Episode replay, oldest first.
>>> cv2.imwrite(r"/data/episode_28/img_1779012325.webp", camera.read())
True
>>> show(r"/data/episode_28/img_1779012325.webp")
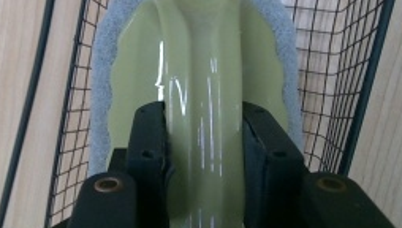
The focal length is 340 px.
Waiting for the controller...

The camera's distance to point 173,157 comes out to 0.085 metres.
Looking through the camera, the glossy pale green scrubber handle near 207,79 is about 0.088 metres away.
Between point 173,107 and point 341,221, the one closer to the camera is point 341,221.
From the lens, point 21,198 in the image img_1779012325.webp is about 0.291 metres away.
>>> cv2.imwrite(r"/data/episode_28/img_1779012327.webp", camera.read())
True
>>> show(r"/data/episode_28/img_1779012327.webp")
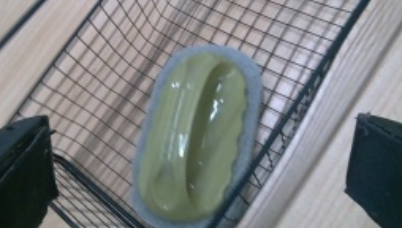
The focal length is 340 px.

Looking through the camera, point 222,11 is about 0.289 metres away.
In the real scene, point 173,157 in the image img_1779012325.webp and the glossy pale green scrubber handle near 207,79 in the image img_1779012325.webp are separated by 0.021 metres, point to point.
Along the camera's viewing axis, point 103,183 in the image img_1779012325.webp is 0.070 metres out.
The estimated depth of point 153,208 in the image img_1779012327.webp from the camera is 0.206 metres.
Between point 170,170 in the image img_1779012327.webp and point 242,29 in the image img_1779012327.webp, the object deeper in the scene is point 242,29 in the image img_1779012327.webp.
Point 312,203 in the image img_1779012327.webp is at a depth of 0.226 metres.
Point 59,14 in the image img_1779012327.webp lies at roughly 0.336 metres from the camera.
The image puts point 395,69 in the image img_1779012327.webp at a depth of 0.243 metres.
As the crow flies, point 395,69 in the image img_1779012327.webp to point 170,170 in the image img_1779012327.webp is 0.165 metres.
